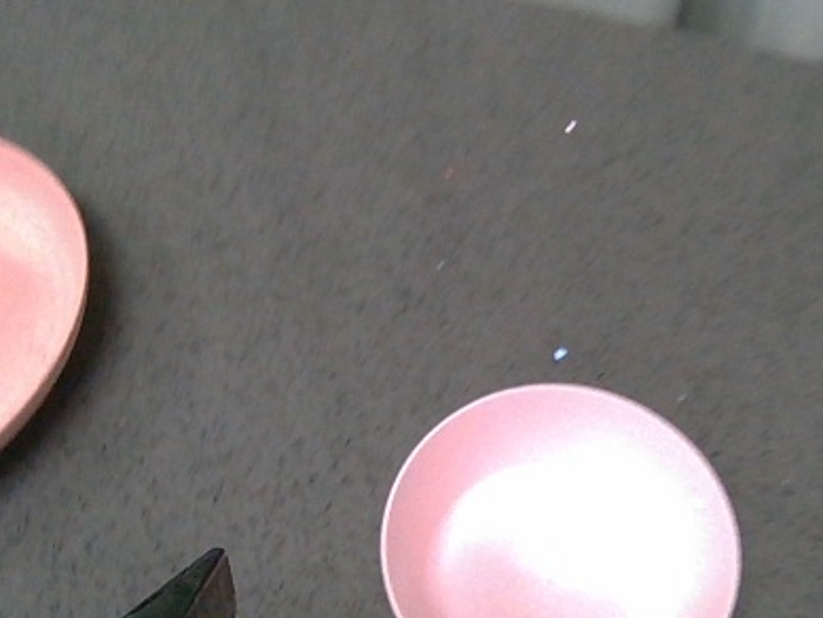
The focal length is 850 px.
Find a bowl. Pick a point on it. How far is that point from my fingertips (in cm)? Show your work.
Where the fingertips would meet: pixel (558, 571), depth ≈ 10.0 cm
Bowl: pixel (563, 536), depth ≈ 33.0 cm
Ahead = object depth − fingertip depth = 33.0 − 10.0 = 23.0 cm
Right of the fingertips ≈ 2.0 cm
Down from the fingertips ≈ 3.8 cm
Straight-line distance = √(ahead² + right² + down²) = √(23.0² + 2.0² + 3.8²) = 23.4 cm
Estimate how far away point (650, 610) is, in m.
0.311
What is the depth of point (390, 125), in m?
0.459
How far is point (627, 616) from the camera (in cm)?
31.3
